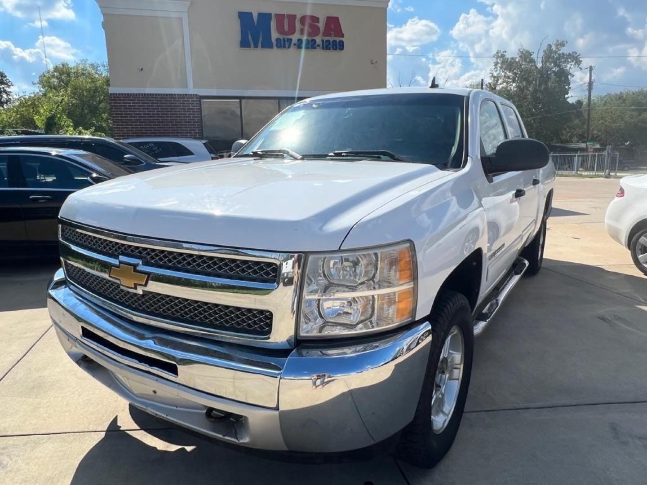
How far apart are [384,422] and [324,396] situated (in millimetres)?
300

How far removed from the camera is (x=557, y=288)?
5328 millimetres

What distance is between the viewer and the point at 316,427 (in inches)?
67.7

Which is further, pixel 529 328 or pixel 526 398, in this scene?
pixel 529 328

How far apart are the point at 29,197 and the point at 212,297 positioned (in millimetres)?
5414

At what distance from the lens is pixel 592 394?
122 inches

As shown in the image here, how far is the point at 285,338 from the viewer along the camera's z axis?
176 cm

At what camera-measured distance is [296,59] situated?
13758 millimetres

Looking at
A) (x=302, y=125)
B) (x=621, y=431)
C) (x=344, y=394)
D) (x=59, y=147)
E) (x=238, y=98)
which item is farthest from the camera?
(x=238, y=98)

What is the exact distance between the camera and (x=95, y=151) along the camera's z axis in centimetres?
784

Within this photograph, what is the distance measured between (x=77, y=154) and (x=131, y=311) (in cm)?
514

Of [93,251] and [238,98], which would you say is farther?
[238,98]

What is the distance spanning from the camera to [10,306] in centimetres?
491

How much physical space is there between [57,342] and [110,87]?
10.5 meters

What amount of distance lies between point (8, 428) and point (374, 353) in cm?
240

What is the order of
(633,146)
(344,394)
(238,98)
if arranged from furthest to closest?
1. (633,146)
2. (238,98)
3. (344,394)

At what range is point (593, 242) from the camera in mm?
7867

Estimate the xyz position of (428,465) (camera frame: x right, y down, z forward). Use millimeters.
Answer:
(502, 1068, 2287)

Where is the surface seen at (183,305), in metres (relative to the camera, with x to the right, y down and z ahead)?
(-0.57, 0.26, 1.95)

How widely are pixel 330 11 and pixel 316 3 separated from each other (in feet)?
1.48

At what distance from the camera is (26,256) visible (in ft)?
20.0

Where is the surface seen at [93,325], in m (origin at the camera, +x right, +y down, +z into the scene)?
(-1.06, 0.38, 2.19)
